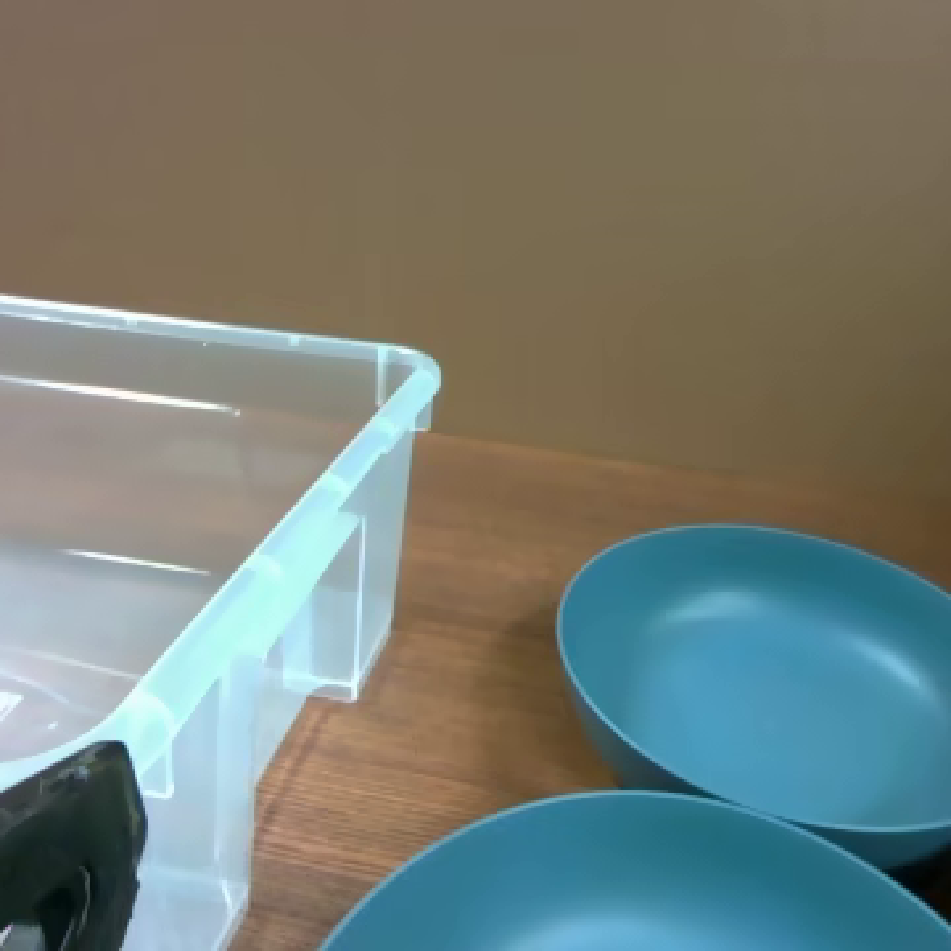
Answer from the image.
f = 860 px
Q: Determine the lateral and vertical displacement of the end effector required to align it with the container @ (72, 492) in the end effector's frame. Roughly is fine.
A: The in-plane displacement from the gripper axis to the container @ (72, 492) amounts to 26 centimetres left and 12 centimetres down.
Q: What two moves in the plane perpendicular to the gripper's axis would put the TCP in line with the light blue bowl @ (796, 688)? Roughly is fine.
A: It's 11 centimetres right and 19 centimetres down in the gripper's frame.
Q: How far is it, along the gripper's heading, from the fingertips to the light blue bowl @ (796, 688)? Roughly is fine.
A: It's 26 centimetres.
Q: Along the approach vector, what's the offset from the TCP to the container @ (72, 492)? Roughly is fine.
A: Close to 32 centimetres.
